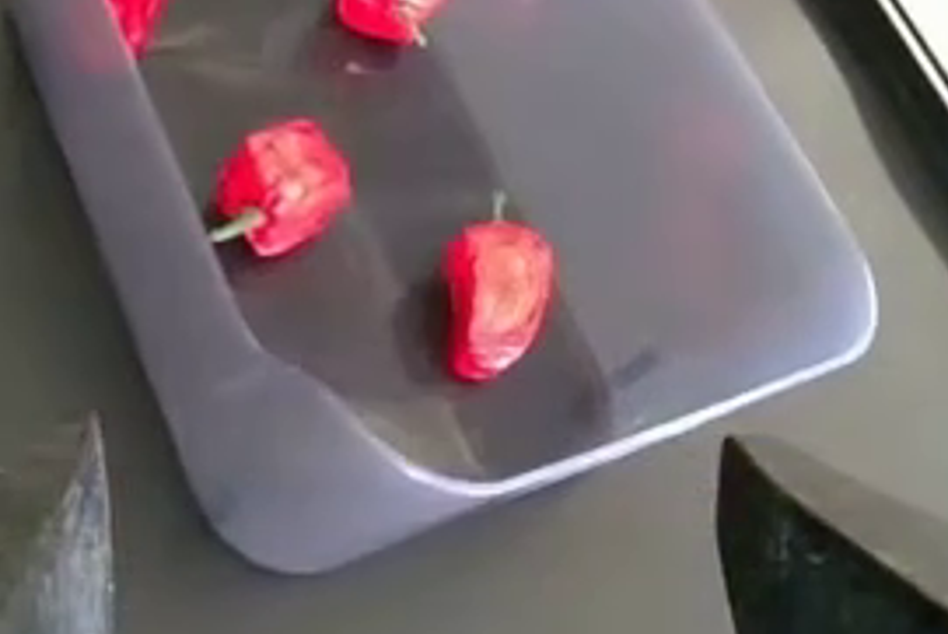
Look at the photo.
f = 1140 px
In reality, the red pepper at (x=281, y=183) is 1 inch wide.
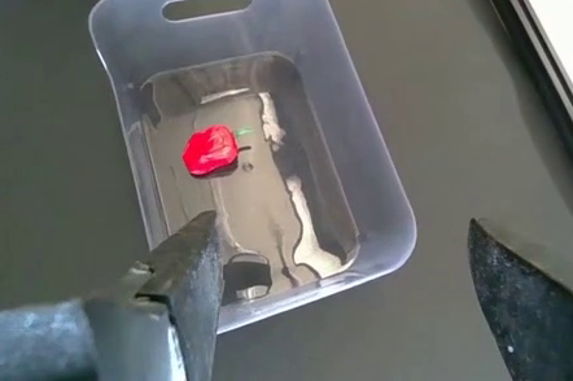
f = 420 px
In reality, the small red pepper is 1 inch wide.
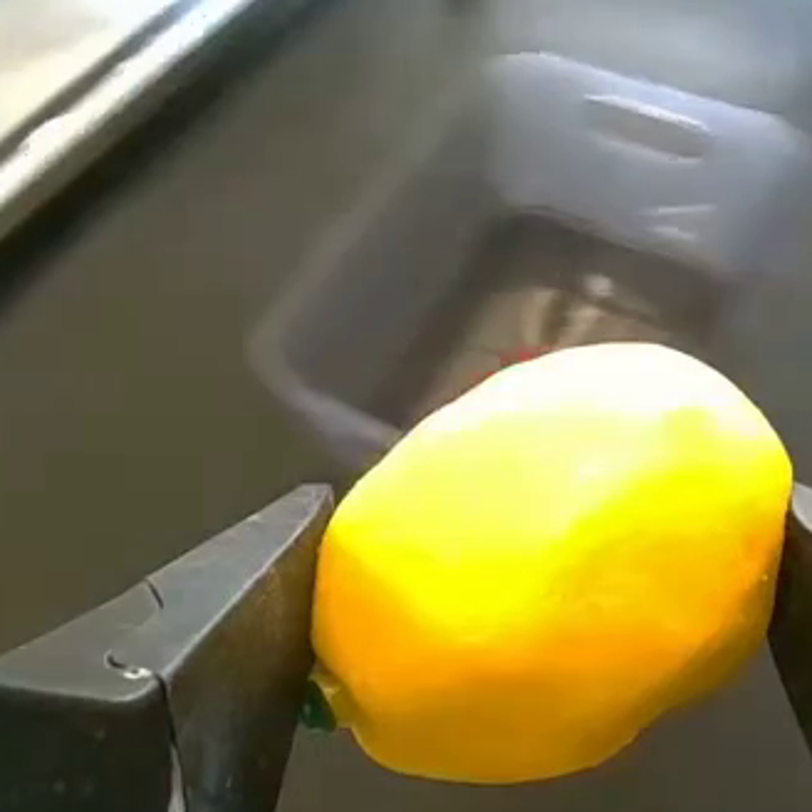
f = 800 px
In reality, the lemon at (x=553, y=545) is 2 inches wide.
